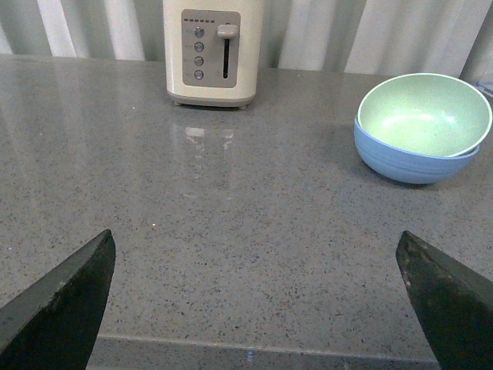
1. How far is the green bowl at (431,114) in front of your fingers, counting only the direction they point? Reply in plain English.
32.4 cm or so.
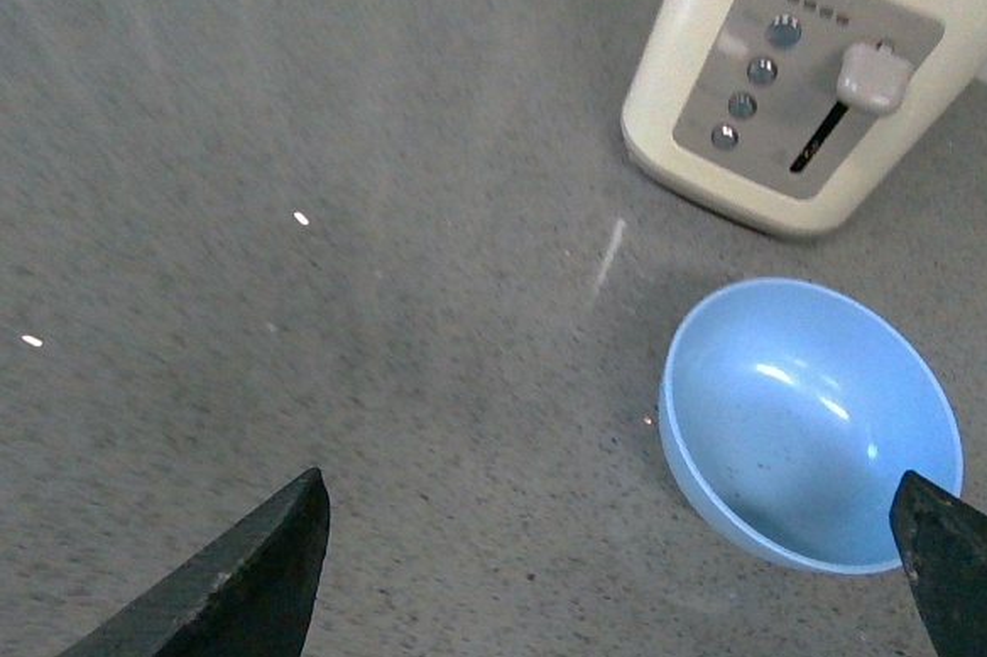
2. How far is the blue bowl at (798,414) in front of your fingers, counting only the direction they point? Reply in plain English.
20.2 cm or so.
